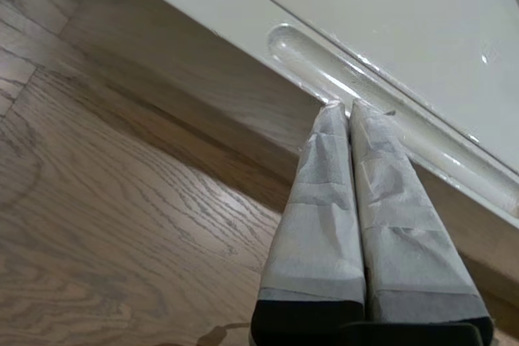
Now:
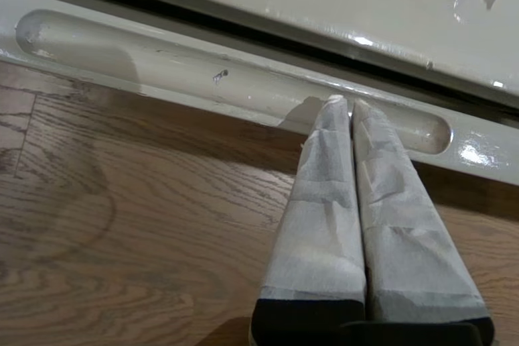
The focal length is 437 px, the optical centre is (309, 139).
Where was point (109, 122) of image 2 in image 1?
[102, 114]
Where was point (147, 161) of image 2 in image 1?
[128, 162]
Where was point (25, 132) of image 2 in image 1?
[14, 101]
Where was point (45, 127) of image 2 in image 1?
[35, 102]
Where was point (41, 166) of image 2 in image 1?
[18, 139]
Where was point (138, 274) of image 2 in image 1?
[84, 274]
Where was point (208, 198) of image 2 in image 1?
[176, 214]
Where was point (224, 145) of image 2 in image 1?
[207, 166]
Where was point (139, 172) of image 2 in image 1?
[116, 171]
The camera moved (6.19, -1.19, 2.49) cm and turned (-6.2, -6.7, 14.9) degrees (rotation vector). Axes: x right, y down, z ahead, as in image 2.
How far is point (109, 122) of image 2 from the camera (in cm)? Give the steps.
Same point in image 1: (102, 114)
Lens distortion: small
Without the rotation = (102, 114) rotated by (6.2, 6.7, -14.9) degrees = (155, 115)
Parallax in x = 155 - 109 = 46 px
Pixels from centre = 155 - 309 = -154 px
Depth = (focal length * move right - pixels from centre * move ahead) / parallax = (437 * 6.19 - (-154) * 2.49) / 46 = (2705.03 - (-383.46)) / 46 = 3088.49 / 46 = 67.1 cm
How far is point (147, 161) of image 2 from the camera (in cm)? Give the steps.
Same point in image 1: (128, 162)
Lens distortion: small
Without the rotation = (128, 162) rotated by (6.2, 6.7, -14.9) degrees = (191, 153)
Parallax in x = 191 - 147 = 44 px
Pixels from centre = 191 - 309 = -118 px
Depth = (focal length * move right - pixels from centre * move ahead) / parallax = (437 * 6.19 - (-118) * 2.49) / 44 = (2705.03 - (-293.82)) / 44 = 2998.85 / 44 = 68.2 cm
